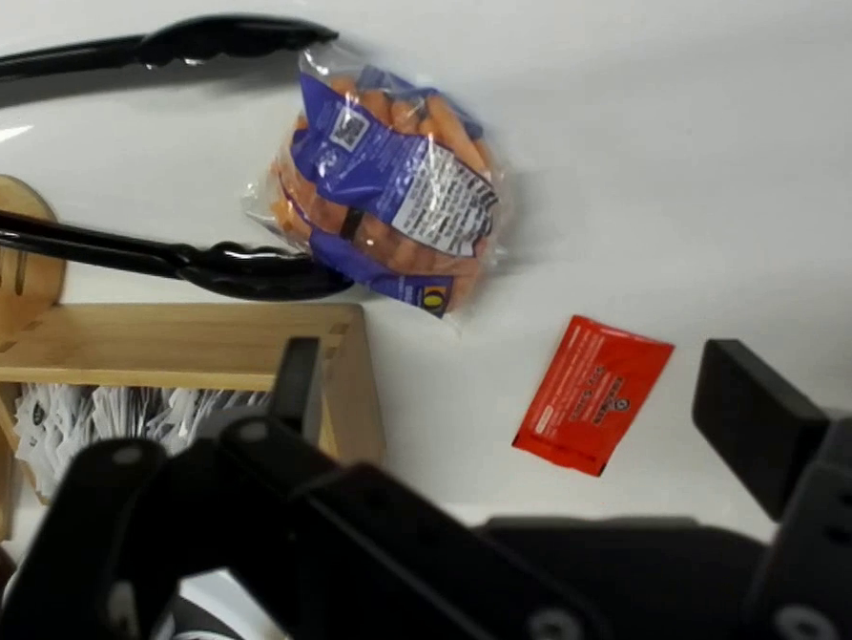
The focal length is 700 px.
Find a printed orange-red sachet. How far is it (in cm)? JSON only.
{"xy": [596, 395], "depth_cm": 32.1}
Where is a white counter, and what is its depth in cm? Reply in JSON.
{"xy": [762, 144], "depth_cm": 25.5}
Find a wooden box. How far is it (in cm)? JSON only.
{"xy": [171, 330], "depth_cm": 33.4}
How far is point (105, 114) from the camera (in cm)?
31.3
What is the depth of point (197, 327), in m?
0.33
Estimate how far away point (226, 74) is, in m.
0.29
